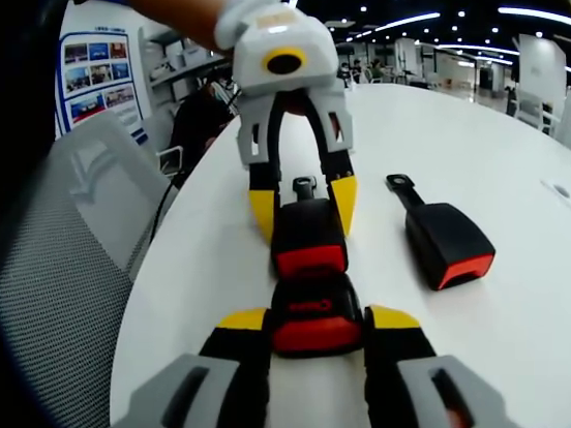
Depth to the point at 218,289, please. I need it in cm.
Around 15.7 cm.
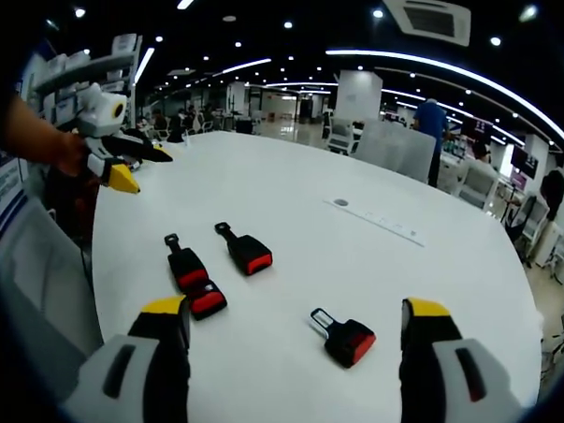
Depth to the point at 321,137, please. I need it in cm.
Around 537.8 cm.
